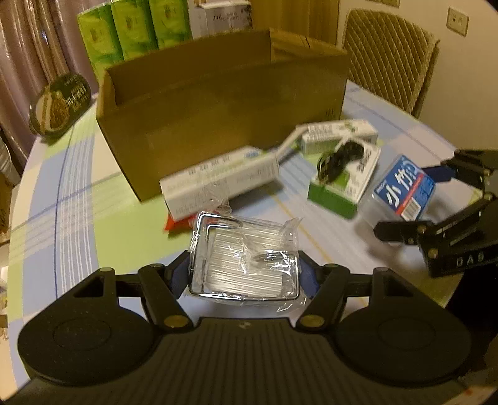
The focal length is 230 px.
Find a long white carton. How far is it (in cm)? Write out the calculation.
Pixel: (218, 181)
Edges: (165, 203), (277, 158)
Size in pixels = √((277 - 165)² + (203 - 158)²) = 121 px
Actual size ≈ 12.1 cm
Distance from the camera = focal length × actual size / size in pixels = 230 × 12.1 / 121 = 23.0 cm
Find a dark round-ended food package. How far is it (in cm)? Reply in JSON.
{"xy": [61, 103], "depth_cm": 39.2}
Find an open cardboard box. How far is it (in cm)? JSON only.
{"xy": [224, 103], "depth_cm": 23.2}
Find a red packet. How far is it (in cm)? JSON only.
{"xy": [177, 223], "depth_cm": 22.6}
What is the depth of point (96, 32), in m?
0.327
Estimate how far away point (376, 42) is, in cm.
65.3
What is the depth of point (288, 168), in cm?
29.6
